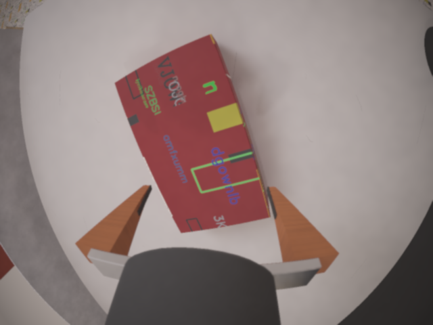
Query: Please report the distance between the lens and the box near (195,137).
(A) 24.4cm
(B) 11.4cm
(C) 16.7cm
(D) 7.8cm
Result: (C)
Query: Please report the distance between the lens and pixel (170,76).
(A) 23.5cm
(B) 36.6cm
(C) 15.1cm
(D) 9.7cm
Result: (C)
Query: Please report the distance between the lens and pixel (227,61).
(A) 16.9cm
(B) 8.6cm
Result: (A)
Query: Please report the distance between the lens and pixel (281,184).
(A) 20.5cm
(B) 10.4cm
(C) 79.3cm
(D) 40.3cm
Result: (A)
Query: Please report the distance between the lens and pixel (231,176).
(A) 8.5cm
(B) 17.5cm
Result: (B)
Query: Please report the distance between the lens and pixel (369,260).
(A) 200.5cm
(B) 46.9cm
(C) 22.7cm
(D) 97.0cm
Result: (C)
